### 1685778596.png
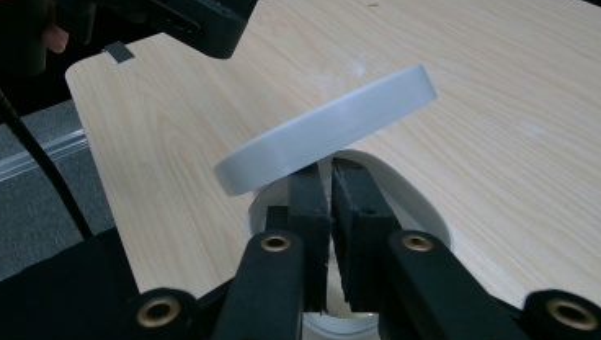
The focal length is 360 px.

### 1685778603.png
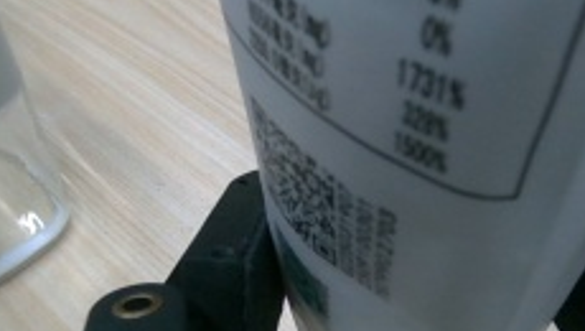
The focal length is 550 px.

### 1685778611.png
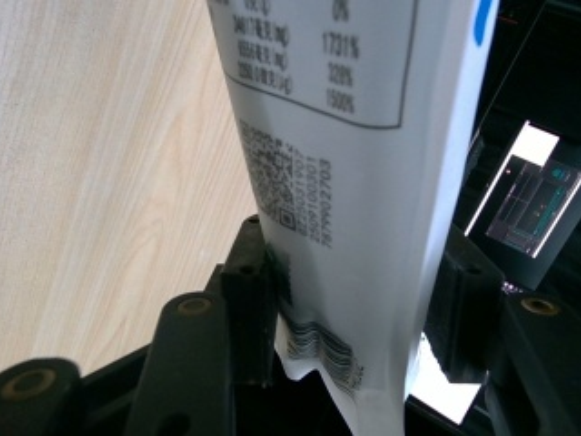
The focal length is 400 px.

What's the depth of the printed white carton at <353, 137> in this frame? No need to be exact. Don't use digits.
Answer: six centimetres
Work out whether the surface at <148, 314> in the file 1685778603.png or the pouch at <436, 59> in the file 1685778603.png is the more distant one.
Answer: the surface at <148, 314> in the file 1685778603.png
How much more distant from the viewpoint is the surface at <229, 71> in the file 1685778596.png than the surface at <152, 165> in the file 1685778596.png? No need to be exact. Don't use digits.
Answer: eight centimetres
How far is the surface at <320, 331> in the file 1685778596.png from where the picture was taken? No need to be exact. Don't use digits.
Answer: eleven centimetres
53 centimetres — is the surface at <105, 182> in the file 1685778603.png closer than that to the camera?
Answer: yes
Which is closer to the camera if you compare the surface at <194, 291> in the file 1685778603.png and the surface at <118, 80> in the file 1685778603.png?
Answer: the surface at <194, 291> in the file 1685778603.png
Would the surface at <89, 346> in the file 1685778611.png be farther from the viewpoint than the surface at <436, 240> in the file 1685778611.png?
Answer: yes
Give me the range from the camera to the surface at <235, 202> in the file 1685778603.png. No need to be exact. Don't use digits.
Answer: nine centimetres
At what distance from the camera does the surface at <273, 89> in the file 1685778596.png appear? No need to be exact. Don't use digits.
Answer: thirty-six centimetres
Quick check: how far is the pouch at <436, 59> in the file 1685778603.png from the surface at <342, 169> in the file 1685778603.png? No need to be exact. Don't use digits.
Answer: two centimetres
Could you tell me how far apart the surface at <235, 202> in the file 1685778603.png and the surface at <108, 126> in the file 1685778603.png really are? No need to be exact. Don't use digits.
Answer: nineteen centimetres
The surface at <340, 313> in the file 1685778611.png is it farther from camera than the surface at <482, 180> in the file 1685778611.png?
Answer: no
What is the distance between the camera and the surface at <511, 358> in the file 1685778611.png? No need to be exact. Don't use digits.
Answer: six centimetres
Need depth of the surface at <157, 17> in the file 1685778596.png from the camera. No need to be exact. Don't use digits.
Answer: sixteen centimetres
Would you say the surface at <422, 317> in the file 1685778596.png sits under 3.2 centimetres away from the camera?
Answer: no
